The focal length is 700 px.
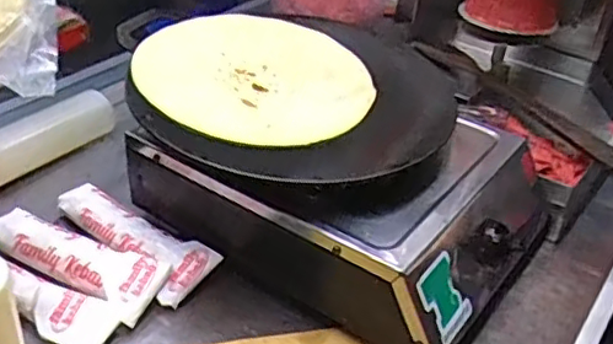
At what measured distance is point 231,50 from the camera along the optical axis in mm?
770

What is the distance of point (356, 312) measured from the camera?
0.641 metres

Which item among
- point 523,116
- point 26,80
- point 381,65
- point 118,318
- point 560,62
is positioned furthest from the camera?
point 560,62

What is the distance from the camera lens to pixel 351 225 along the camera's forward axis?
24.64 inches

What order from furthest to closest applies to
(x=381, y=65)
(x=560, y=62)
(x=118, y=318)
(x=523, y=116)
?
(x=560, y=62) → (x=523, y=116) → (x=381, y=65) → (x=118, y=318)

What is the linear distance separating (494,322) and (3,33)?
0.514 meters

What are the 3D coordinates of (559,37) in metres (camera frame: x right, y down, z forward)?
(0.388, -0.206, 1.064)

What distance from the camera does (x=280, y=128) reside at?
0.672 meters

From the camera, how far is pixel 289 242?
654 mm

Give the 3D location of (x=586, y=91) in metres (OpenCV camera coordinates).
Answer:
(0.456, -0.131, 1.129)

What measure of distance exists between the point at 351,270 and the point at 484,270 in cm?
14.7

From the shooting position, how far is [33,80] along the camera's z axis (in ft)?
1.441

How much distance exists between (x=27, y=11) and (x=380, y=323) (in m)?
0.384

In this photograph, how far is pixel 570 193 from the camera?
2.585 ft

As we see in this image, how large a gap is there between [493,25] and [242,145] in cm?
45.6

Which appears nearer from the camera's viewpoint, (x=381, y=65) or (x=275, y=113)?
(x=275, y=113)

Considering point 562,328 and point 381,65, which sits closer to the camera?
point 562,328

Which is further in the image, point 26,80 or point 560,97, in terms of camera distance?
point 560,97

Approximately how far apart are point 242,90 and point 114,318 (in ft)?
0.850

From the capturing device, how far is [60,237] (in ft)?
2.344

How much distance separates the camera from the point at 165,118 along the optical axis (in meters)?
0.679

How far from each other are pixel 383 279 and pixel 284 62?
0.294 metres

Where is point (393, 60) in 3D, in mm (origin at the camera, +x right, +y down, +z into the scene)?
(100, -128, 799)
